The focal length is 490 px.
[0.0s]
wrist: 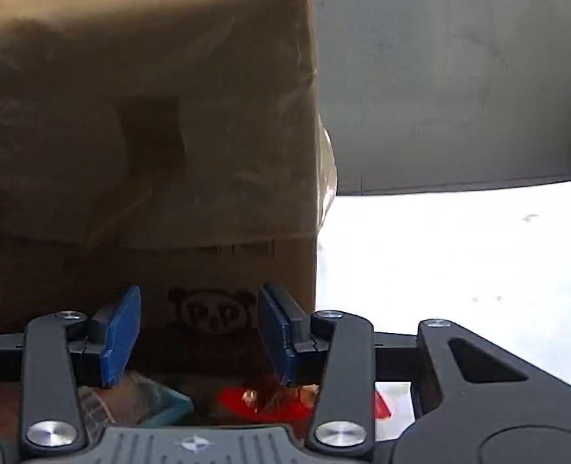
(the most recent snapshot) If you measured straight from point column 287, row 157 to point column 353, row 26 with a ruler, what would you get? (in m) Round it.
About 1.35 m, straight-line.
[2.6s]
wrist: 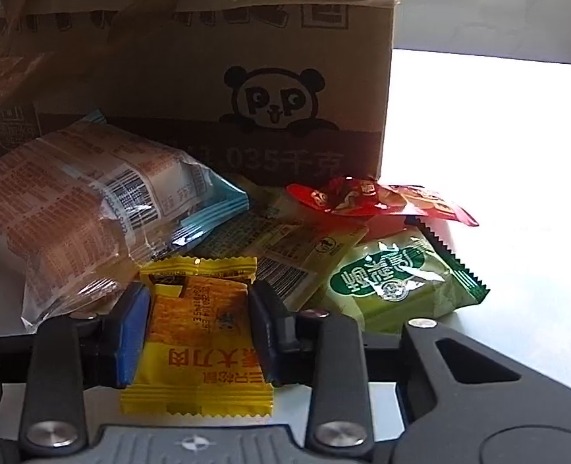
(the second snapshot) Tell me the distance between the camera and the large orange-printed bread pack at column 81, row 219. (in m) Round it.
It's roughly 0.17 m from the lens.
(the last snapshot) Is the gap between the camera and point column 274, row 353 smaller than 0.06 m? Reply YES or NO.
NO
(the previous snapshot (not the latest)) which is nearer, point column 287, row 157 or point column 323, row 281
Point column 287, row 157, it seems.
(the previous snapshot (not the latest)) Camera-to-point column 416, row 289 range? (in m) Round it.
Approximately 0.35 m.
